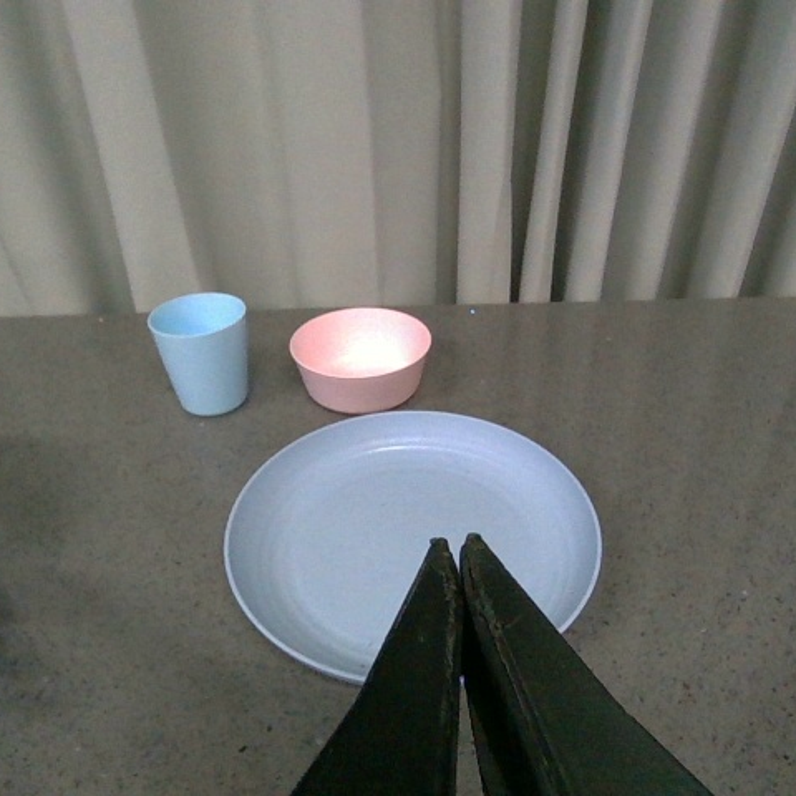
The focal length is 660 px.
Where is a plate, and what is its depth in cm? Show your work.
Position in the image: (329, 531)
Edges: (229, 583), (584, 491)
Apparent size = √((584 − 229)² + (583 − 491)²) = 367 px
Actual size ≈ 22.3 cm
Distance = focal length × actual size ÷ apparent size = 660 × 22.3 ÷ 367 = 40.1 cm
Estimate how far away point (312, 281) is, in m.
0.711
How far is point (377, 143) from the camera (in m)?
0.629
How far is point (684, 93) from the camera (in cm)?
60.6
